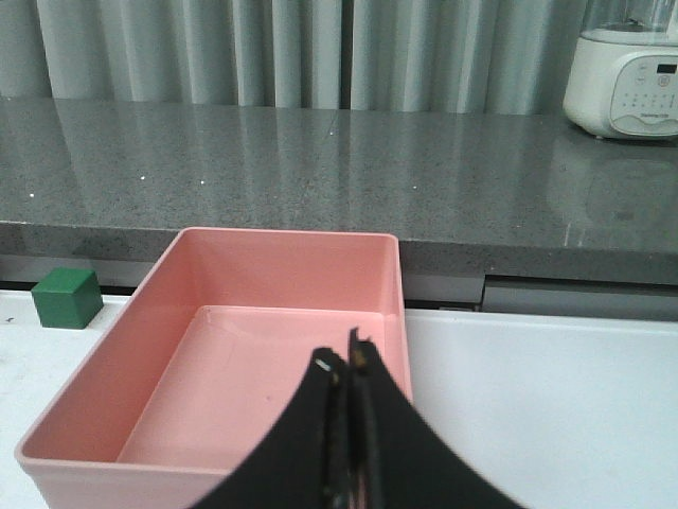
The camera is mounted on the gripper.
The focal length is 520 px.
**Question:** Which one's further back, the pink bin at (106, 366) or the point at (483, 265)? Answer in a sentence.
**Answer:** The point at (483, 265) is the farther one.

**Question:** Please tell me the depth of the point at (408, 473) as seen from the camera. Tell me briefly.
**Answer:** Depth: 0.068 m.

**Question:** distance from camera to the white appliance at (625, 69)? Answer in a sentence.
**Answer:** Its depth is about 0.858 m.

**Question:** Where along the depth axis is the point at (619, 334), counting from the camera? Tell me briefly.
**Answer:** Approximately 0.590 m.

